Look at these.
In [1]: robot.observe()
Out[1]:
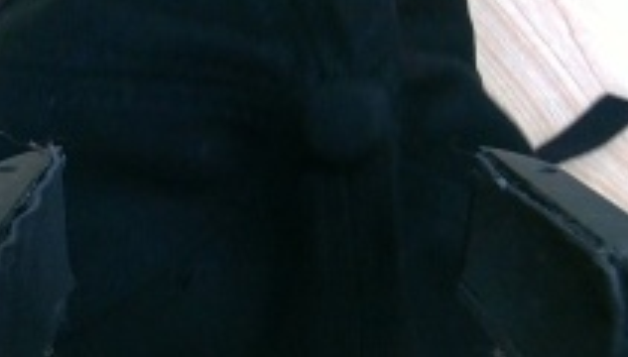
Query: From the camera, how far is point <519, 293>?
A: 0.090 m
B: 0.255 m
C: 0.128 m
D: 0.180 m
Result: A
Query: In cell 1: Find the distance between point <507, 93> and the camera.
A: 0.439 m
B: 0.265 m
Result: B
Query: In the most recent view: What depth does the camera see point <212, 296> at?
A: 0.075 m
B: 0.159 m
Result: B
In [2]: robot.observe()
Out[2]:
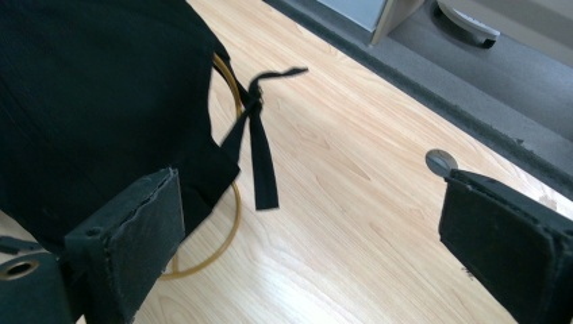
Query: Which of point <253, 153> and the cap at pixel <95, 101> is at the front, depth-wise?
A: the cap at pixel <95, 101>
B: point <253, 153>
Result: A
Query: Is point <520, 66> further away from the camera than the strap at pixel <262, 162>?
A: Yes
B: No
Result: A
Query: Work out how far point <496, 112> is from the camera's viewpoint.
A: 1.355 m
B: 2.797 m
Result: A
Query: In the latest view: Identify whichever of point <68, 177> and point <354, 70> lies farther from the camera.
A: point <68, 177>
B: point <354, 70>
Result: B
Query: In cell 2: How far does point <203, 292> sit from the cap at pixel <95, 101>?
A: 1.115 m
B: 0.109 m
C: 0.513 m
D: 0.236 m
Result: D
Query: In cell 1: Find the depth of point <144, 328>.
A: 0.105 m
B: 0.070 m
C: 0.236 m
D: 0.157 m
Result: D
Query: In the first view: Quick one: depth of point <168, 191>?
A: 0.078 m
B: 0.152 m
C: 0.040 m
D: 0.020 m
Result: B
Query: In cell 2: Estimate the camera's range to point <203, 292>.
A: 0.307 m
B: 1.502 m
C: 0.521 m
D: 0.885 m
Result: A
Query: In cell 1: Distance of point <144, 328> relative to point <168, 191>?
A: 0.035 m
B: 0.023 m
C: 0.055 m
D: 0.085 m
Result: A
